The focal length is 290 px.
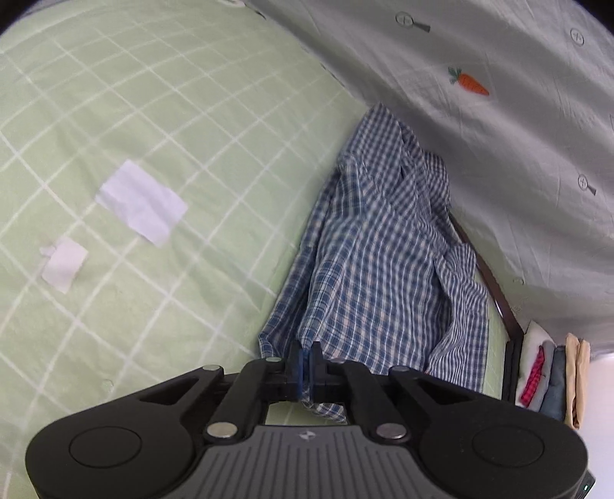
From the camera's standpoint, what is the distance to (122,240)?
14.4cm

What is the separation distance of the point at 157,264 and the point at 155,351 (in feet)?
0.17

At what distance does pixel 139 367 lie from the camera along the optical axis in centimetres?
13.5

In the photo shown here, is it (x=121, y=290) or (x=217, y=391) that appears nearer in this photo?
(x=217, y=391)

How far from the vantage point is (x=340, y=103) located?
352mm

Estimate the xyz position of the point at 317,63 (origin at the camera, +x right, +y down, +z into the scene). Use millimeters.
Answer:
(16, -332, 350)

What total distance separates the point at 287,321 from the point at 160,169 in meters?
0.14

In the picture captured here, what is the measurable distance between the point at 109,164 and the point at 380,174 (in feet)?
0.88

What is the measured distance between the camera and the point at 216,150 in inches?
7.97

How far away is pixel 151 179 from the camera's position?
0.16m

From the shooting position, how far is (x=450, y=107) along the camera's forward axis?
1.135 feet

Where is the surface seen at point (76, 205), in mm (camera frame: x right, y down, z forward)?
(-138, -45, 127)

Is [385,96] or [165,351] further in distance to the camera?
[385,96]

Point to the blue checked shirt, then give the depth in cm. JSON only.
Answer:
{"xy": [380, 246], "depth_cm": 25.4}

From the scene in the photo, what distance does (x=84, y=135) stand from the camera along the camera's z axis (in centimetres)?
13.3

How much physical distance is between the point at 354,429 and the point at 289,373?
1.79 inches

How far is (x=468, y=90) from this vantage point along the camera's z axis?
0.32m

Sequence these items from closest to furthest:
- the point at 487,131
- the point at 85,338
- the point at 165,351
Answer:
1. the point at 85,338
2. the point at 165,351
3. the point at 487,131
